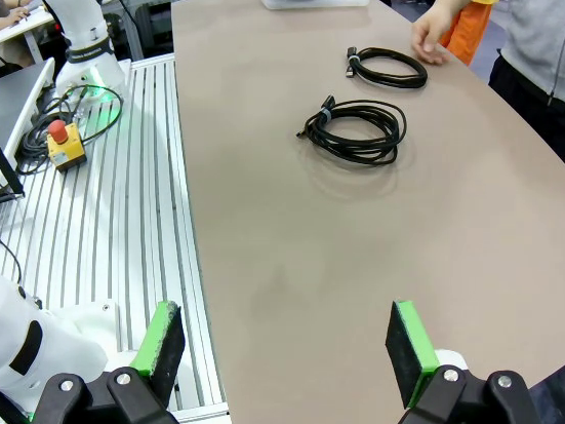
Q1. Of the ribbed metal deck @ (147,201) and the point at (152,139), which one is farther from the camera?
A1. The point at (152,139).

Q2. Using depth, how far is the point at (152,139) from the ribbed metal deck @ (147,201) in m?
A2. 0.190 meters.

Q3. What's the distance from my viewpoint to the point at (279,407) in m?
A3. 0.296 meters.

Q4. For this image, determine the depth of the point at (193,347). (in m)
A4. 0.477 meters.

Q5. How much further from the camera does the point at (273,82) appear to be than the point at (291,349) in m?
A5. 0.300 meters.

